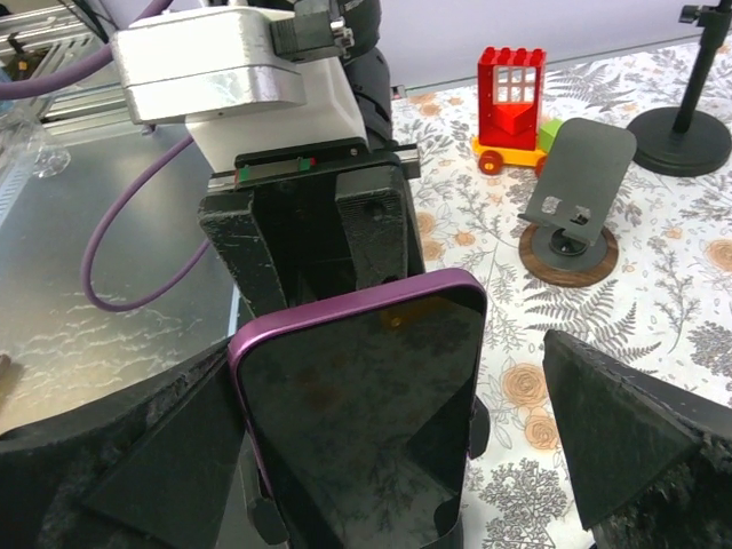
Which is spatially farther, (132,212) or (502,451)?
(132,212)

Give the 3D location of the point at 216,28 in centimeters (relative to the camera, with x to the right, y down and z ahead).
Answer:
(-3.7, -6.1, 12.5)

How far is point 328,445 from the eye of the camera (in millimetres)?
140

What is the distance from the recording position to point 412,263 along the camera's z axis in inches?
8.52

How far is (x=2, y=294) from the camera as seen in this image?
1.936 feet

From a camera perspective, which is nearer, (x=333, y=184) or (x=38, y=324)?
(x=333, y=184)

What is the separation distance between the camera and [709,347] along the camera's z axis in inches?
15.04

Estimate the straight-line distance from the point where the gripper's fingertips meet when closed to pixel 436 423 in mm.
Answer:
27

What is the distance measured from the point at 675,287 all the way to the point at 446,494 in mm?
365

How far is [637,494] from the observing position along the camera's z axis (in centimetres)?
8.6

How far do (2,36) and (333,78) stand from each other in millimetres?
1287

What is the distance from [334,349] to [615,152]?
0.36 m

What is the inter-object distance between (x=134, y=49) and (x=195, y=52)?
0.053 feet

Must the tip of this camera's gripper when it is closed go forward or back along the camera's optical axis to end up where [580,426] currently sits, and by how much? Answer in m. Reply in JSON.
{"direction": "back", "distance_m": 0.034}

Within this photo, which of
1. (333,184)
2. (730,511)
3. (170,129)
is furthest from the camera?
(170,129)

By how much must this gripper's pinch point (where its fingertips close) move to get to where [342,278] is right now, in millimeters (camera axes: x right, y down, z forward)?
(-21, -18, 70)

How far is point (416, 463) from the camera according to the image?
0.503ft

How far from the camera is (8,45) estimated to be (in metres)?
1.11

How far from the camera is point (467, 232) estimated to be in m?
0.52

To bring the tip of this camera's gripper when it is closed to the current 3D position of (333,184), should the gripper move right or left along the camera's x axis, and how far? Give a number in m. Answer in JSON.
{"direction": "left", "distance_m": 0.022}

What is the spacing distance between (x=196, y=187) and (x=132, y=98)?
1.793ft

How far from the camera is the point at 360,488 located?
6.02 inches

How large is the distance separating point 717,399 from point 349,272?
0.32 metres

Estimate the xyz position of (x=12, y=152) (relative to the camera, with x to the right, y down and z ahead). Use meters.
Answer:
(-0.481, -0.166, 0.708)

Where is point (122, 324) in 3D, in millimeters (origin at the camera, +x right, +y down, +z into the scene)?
(-248, 51, 524)

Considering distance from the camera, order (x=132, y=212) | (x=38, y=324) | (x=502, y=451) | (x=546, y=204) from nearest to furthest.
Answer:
(x=502, y=451) → (x=546, y=204) → (x=38, y=324) → (x=132, y=212)

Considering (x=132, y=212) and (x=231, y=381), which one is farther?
(x=132, y=212)
